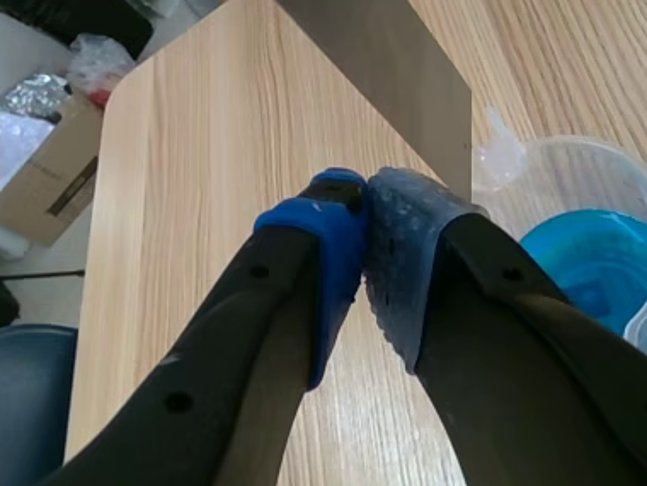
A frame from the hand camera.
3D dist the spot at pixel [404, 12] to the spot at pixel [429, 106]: 2.7 cm
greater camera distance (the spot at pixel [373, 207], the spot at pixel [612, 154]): the spot at pixel [612, 154]
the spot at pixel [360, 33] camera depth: 15.8 cm
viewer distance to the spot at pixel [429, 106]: 18.8 cm
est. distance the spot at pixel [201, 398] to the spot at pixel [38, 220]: 213.5 cm
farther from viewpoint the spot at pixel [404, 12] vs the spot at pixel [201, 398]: the spot at pixel [404, 12]
